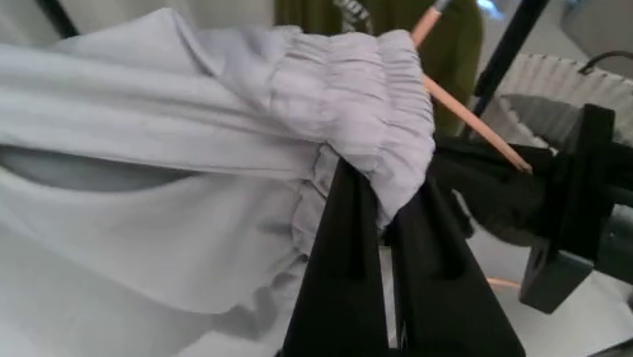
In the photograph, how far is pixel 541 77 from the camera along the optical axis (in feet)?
3.446

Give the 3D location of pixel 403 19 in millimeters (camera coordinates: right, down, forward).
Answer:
(115, -209, 530)

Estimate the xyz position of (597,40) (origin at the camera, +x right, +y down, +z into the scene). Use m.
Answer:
(1.142, -0.560, 1.573)

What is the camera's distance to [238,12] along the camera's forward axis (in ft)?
4.343

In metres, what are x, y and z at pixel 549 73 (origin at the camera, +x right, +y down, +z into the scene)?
(0.611, -0.275, 1.030)

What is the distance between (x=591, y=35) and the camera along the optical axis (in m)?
1.593

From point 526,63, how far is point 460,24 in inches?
25.60

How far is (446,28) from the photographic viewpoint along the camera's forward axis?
498 millimetres

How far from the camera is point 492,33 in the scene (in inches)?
63.81

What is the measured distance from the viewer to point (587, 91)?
1.033 metres

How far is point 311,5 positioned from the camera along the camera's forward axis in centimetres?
60.8

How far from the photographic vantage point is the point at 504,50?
0.780 metres

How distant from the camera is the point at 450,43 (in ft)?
1.663
